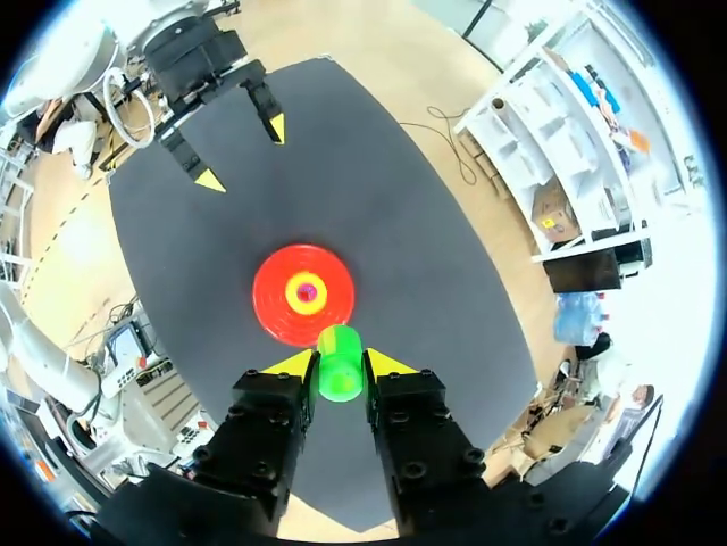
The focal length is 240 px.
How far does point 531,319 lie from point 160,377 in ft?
6.69

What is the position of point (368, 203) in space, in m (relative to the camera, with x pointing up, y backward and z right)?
(0.117, -0.442, 0.037)

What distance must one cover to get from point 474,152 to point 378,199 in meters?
1.36

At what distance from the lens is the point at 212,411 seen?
1.136 ft

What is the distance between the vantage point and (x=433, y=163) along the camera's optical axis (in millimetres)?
1315

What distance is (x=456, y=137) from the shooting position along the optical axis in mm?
1369

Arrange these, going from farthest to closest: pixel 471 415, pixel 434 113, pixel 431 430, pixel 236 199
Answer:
pixel 434 113, pixel 471 415, pixel 236 199, pixel 431 430

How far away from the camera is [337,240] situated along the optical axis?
1.394 feet

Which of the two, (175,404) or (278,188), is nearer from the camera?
(278,188)

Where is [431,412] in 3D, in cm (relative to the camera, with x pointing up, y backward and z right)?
(-5.2, -7.1, 2.9)

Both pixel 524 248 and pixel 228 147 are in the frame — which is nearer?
pixel 228 147

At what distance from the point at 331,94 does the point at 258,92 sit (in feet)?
1.11

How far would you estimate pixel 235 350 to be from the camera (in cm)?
37.1

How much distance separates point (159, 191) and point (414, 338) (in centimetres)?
59.7

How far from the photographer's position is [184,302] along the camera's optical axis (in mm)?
361

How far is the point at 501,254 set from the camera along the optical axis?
1331 mm

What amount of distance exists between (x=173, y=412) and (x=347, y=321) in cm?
53.9

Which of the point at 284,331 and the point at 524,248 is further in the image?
the point at 524,248

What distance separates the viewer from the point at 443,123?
1.37 metres

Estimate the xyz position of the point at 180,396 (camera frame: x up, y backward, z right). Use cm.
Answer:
(-38.1, -49.1, -49.1)

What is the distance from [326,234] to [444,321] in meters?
0.29

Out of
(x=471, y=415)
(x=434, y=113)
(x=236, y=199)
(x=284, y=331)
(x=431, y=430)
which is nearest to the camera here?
(x=431, y=430)

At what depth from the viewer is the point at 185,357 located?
349 mm
